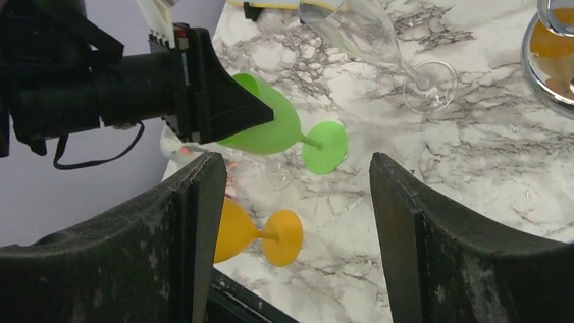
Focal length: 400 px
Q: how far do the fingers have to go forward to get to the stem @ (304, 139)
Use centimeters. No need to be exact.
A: 22
